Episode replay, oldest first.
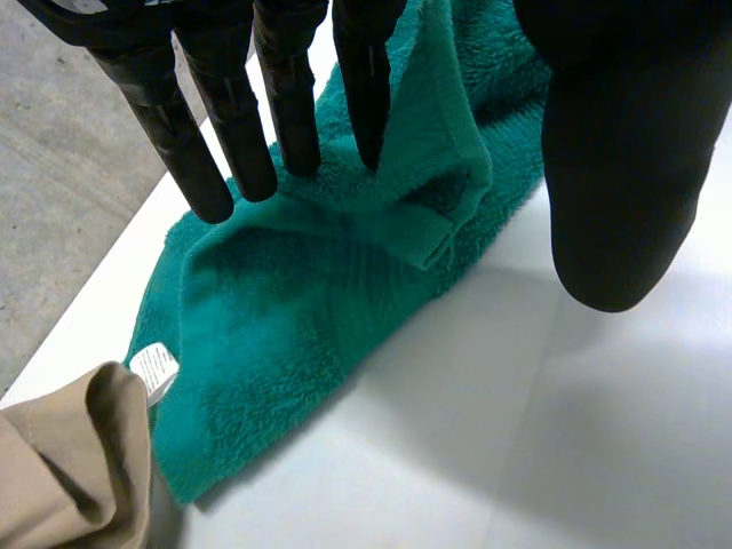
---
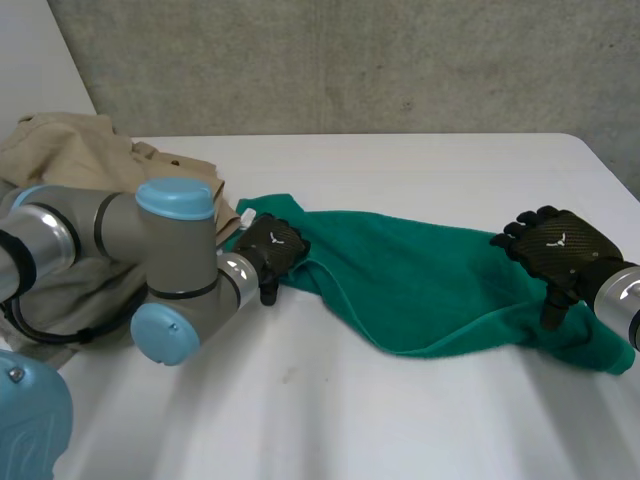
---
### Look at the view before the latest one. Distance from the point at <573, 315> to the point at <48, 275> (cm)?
54.6 cm

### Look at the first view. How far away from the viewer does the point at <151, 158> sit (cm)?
57.6 cm

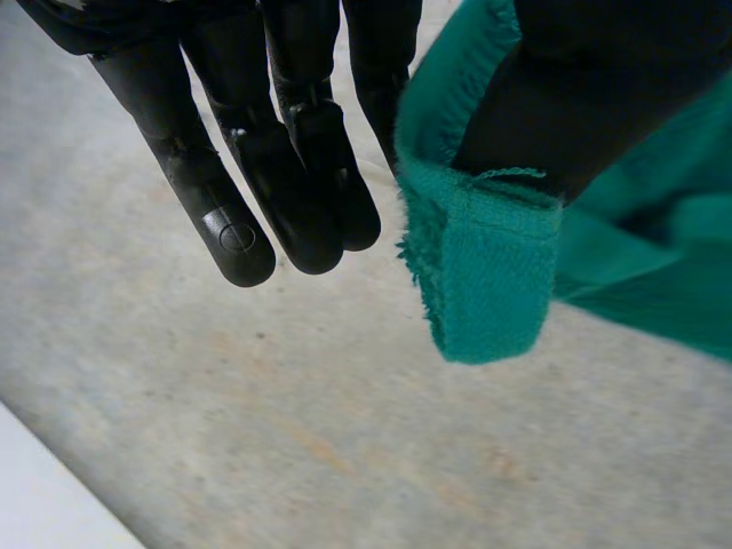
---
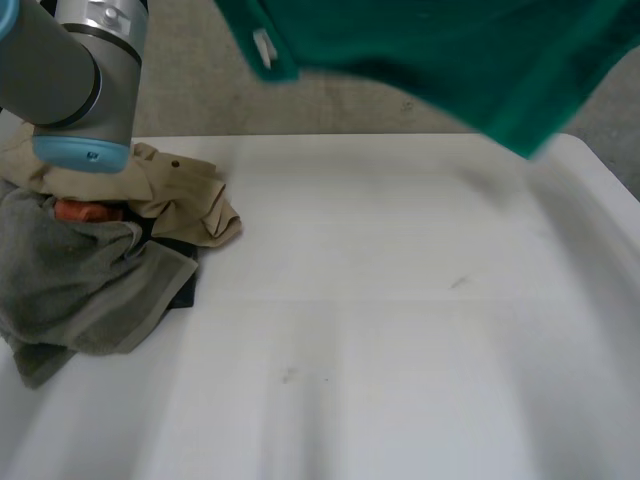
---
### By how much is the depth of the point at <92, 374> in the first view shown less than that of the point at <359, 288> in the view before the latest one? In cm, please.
33.9 cm

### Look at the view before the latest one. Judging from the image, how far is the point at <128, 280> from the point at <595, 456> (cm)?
57.9 cm

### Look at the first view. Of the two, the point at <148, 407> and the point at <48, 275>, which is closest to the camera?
the point at <148, 407>

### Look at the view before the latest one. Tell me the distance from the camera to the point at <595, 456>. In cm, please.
44.1 cm

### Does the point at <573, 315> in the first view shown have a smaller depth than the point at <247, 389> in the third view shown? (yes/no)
yes

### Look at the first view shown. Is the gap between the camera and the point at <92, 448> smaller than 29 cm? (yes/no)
yes

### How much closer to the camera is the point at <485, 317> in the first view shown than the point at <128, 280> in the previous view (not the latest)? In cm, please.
43.3 cm

